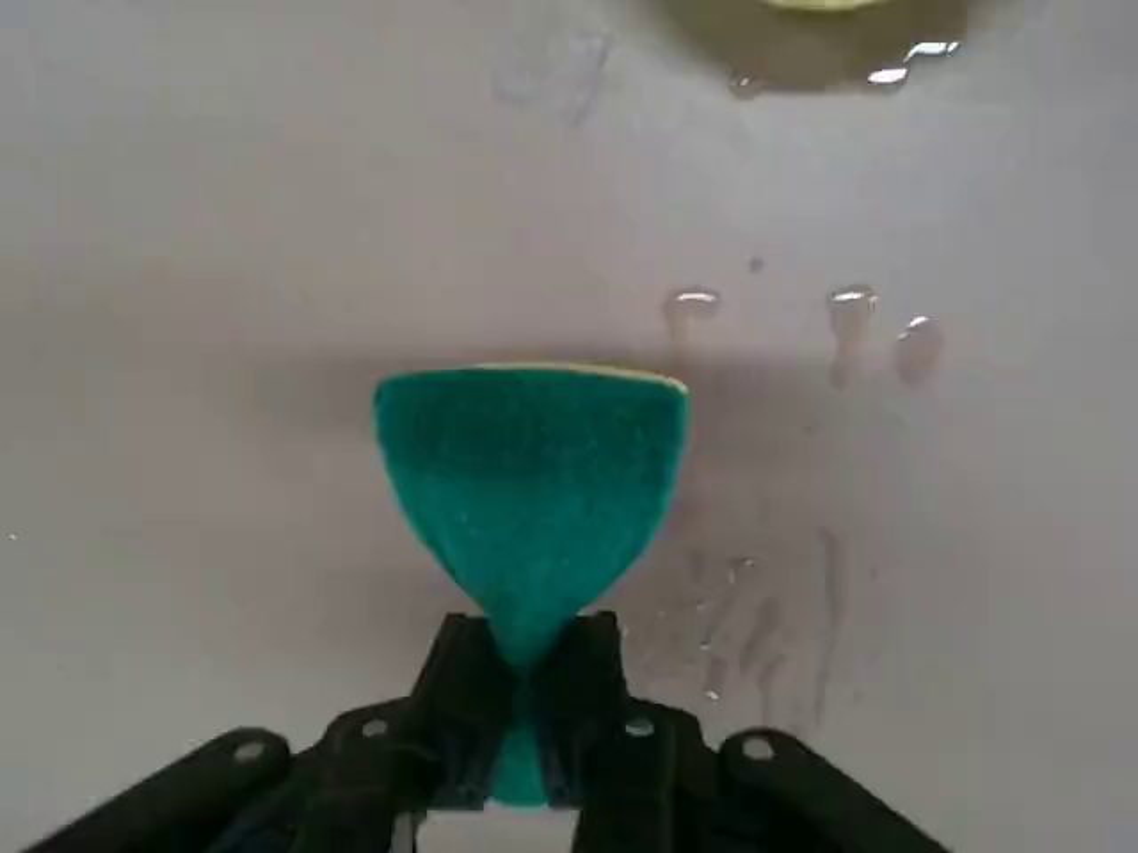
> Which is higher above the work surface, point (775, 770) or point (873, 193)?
Point (775, 770).
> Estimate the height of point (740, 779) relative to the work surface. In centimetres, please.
12.6 cm.
